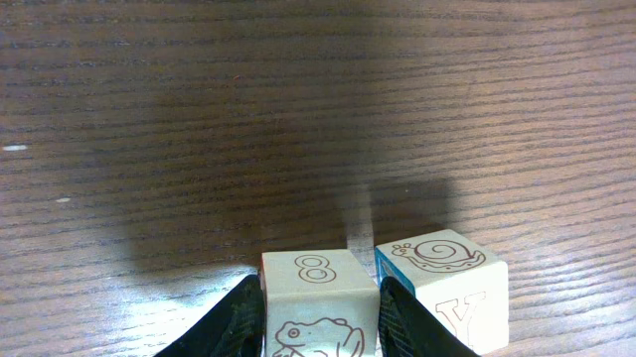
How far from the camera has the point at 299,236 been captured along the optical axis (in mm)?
108

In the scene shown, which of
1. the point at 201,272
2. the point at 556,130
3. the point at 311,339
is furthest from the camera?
the point at 556,130

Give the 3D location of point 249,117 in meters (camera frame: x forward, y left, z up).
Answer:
(0.098, 0.021, 0.019)

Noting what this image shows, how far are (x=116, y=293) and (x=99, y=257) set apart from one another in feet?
0.041

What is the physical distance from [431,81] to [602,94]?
2.97 inches

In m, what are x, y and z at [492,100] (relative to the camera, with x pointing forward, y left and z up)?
(0.115, -0.062, 0.028)

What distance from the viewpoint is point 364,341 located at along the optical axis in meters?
0.084

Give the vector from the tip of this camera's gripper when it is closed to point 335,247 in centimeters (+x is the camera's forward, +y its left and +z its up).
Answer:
(1.7, -0.6, 1.0)

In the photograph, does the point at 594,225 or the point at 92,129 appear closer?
the point at 92,129

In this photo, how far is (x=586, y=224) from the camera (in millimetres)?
136

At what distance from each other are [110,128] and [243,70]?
41 mm

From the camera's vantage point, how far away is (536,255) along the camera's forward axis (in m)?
0.132

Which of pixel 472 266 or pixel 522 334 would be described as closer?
pixel 472 266

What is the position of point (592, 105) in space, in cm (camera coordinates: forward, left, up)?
(12.6, -10.7, 2.9)

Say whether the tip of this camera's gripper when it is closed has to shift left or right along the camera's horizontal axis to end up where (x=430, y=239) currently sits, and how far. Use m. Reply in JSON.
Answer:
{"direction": "right", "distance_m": 0.040}

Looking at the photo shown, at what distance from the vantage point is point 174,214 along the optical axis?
0.322 feet

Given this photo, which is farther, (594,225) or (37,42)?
(594,225)

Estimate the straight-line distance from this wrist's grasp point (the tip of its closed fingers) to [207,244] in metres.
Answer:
0.038

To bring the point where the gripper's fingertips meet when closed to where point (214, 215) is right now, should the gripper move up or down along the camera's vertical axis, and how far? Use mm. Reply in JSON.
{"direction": "up", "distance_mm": 22}

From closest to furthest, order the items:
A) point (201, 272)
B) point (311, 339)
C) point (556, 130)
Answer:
point (311, 339) < point (201, 272) < point (556, 130)

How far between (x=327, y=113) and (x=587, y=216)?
0.398 feet

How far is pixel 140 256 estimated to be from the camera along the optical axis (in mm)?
98

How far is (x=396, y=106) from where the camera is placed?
108 mm

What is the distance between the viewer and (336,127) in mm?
105

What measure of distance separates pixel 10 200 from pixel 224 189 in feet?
0.186

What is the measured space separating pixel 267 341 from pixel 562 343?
0.144 meters

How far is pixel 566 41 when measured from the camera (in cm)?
11.8
